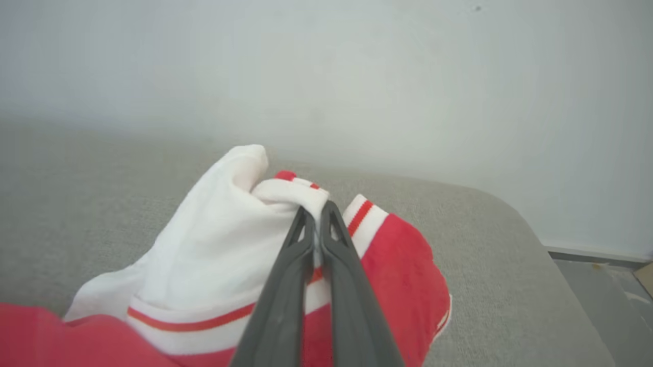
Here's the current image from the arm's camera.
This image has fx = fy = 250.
Operator: Find out if the spot at pixel 534,282 is farther than 20 cm from the camera
(yes/no)
Robot: yes
Operator: Does the camera see the spot at pixel 187,175 from a shorter distance than the spot at pixel 573,251? (yes/no)
Robot: yes
Operator: i need the depth for the spot at pixel 553,46
Tell me briefly.
Robot: I'd say 36.0 cm.
Operator: Guess how far the spot at pixel 140,214 is from the lens. Tell me briefly.
Robot: Around 23.1 cm.
Operator: How far back from the lens is the spot at pixel 426,165? Tell me briefly.
Robot: I'd estimate 52.0 cm.
Operator: What's the camera's distance to the spot at pixel 231,25? Tell me briefly.
Robot: I'd say 35.8 cm.
Operator: Work out how far the spot at pixel 231,25 is from the spot at pixel 553,46. Tell me briefly.
Robot: It comes to 48.2 cm.
